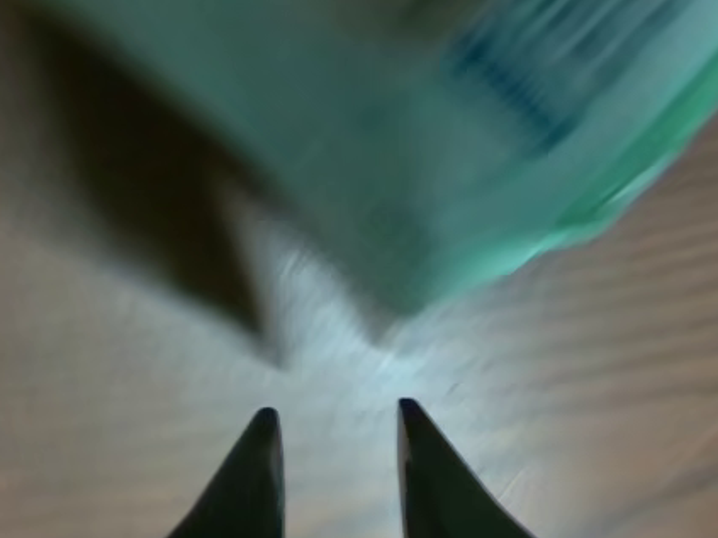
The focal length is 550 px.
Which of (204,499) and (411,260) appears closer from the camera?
(204,499)

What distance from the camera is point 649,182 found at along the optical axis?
9.4 centimetres

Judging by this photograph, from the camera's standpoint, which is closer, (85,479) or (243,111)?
(243,111)

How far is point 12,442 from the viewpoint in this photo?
0.112 m

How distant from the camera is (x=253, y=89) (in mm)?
78

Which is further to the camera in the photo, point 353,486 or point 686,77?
point 353,486

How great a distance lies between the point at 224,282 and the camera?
96 millimetres

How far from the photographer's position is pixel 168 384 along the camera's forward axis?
0.107 meters

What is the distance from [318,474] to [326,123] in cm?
8.2

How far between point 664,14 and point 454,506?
0.071 metres

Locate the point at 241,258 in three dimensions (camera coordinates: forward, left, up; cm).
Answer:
(9.4, 2.0, 0.2)

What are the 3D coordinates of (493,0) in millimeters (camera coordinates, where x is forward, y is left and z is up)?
(74, -18, 36)

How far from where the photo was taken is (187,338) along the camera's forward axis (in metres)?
0.102

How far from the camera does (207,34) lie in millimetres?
74

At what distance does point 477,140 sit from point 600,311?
0.046 m

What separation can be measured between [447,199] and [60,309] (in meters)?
0.070

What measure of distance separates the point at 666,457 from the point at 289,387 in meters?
0.091

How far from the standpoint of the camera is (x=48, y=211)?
85 millimetres

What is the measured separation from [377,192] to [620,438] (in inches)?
3.37

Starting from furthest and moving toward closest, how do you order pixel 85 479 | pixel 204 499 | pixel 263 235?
pixel 85 479 → pixel 263 235 → pixel 204 499

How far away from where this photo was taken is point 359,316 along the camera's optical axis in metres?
0.103

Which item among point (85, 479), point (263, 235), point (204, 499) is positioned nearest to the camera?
point (204, 499)

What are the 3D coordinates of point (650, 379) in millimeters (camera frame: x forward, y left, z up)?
(119, -61, -23)
